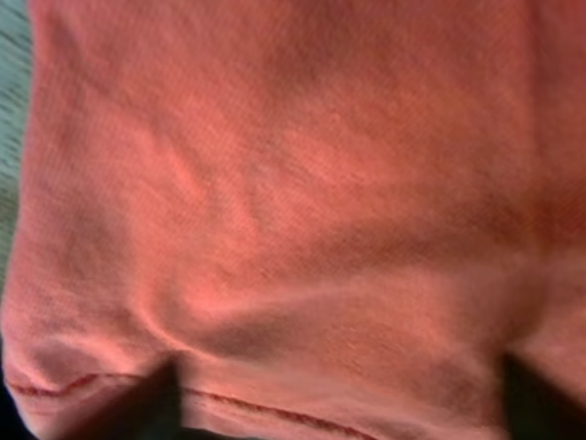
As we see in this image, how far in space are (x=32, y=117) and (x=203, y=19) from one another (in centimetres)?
3.3

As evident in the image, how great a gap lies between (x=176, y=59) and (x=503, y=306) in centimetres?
7.1

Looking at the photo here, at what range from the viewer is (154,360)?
106mm

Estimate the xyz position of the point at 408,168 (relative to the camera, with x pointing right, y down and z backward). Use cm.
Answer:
(1.8, -0.8, -6.5)

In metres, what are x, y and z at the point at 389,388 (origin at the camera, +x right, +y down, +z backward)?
(0.023, 0.040, -0.101)

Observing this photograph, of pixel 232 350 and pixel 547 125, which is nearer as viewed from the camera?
pixel 547 125

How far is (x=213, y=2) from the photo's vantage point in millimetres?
55

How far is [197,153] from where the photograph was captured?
0.069 meters

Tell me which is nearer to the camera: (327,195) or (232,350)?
(327,195)

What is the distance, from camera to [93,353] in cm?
10.3

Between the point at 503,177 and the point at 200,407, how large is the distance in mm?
96

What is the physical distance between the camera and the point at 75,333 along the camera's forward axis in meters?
0.098

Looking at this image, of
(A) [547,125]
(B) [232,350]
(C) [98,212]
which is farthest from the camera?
(B) [232,350]

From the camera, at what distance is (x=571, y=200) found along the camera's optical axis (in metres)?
0.063

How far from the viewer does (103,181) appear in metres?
0.076

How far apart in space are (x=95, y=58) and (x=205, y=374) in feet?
0.248

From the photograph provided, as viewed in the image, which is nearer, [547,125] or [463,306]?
[547,125]

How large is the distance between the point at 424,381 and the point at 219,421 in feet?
0.191

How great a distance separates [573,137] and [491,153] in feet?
0.037

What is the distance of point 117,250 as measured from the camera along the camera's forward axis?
3.36 inches

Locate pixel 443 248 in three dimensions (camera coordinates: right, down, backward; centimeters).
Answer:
(2.6, 0.5, -7.4)

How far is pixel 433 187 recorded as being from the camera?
0.217 ft

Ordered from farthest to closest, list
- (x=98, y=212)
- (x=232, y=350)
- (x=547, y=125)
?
1. (x=232, y=350)
2. (x=98, y=212)
3. (x=547, y=125)
